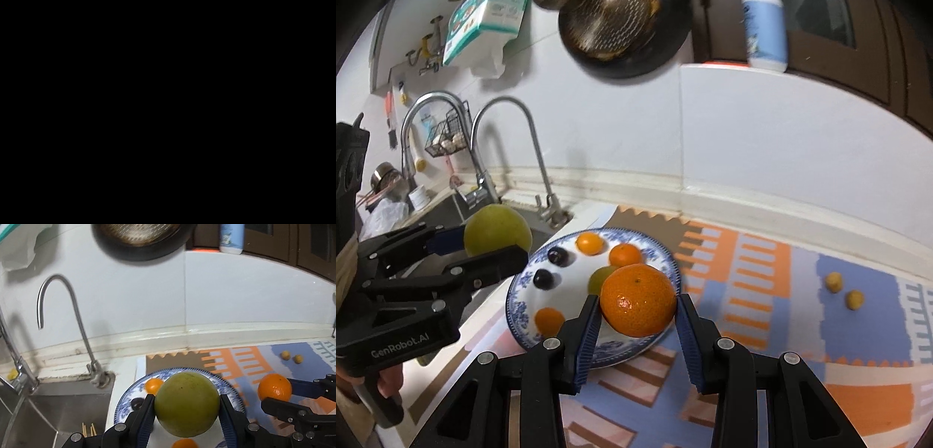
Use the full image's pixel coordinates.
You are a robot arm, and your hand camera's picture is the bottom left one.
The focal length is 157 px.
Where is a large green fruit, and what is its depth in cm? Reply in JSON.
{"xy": [187, 403], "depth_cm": 9.2}
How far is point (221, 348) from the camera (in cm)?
39.6
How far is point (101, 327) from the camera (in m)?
0.346
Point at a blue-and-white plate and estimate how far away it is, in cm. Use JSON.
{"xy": [127, 401], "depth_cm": 25.5}
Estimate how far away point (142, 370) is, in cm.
33.9
